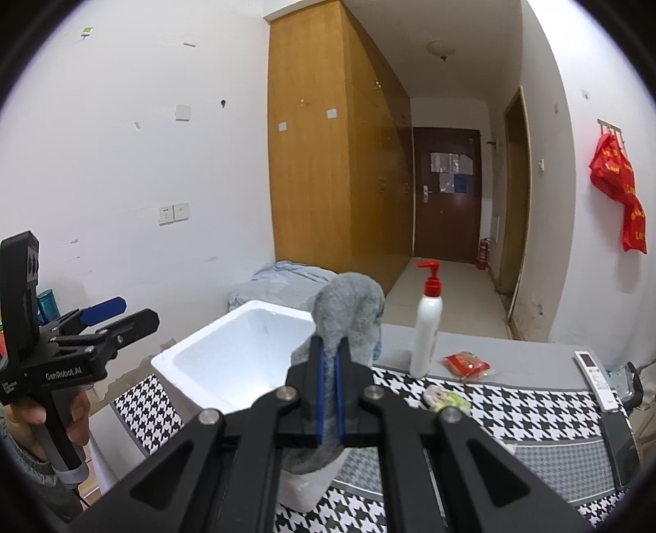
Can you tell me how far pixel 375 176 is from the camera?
5.926ft

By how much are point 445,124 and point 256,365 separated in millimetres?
4020

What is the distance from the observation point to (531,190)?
4.567 ft

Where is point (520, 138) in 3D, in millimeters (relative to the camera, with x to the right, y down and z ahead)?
(1948, -1427, 1682)

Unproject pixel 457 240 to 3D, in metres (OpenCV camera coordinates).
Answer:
(1.965, -0.593, 3.454)

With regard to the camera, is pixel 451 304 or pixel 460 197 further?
pixel 460 197

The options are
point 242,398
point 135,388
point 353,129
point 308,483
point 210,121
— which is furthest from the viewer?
point 353,129

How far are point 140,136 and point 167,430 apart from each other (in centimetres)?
117.3

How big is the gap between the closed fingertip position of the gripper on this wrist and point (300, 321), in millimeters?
171

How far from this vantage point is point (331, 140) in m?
1.335

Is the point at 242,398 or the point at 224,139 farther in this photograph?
the point at 224,139

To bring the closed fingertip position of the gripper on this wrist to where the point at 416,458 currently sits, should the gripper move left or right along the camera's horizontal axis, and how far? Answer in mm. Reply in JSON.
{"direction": "right", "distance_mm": 20}

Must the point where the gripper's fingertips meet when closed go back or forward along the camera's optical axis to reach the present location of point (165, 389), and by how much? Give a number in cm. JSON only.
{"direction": "forward", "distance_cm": 7.5}

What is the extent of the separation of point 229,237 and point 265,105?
974mm

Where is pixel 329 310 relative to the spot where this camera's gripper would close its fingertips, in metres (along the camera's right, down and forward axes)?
(-0.001, -0.022, -0.009)

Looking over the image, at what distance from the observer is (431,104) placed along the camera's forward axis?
291.6 centimetres

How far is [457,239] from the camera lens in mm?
3448

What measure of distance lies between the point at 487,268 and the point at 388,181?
2.166 m

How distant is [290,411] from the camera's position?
71mm

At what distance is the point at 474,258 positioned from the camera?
3.397m

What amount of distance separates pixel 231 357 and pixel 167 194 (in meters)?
1.075

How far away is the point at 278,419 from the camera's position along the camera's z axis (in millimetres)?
66

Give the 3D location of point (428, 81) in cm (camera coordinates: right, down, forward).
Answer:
(130.7, -258.8, 234.4)

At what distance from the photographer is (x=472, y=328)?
1838 mm

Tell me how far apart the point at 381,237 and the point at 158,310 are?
1.766 metres

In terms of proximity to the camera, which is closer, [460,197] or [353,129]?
[353,129]

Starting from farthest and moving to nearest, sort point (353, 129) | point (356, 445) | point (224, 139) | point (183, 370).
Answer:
point (353, 129)
point (224, 139)
point (183, 370)
point (356, 445)
